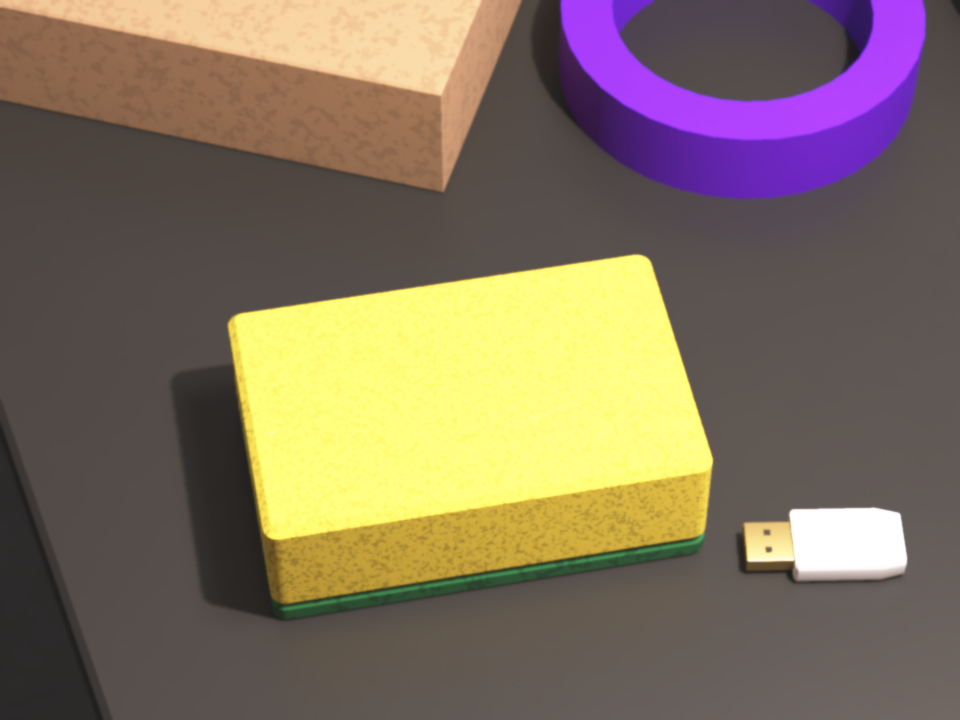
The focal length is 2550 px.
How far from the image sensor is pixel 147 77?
0.726m

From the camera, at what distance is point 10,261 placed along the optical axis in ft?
2.336

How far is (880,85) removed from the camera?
72.0cm

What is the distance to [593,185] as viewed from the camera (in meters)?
0.729

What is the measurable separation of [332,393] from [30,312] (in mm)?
112

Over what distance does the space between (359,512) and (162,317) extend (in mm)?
116

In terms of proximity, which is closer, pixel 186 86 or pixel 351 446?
pixel 351 446

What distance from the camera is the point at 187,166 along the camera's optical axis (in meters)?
0.735

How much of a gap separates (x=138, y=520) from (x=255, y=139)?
132mm

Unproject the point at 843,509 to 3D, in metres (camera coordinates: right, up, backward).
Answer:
(0.092, -0.038, -0.647)

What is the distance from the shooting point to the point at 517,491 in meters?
0.614

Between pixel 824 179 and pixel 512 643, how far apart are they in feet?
0.588

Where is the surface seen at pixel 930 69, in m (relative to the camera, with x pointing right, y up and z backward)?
(0.134, 0.087, -0.759)

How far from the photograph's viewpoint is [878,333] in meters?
0.694

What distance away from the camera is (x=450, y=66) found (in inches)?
27.70

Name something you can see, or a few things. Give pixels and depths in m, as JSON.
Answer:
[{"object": "plug", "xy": [828, 545], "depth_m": 0.640}]

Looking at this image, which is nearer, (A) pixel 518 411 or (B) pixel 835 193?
(A) pixel 518 411
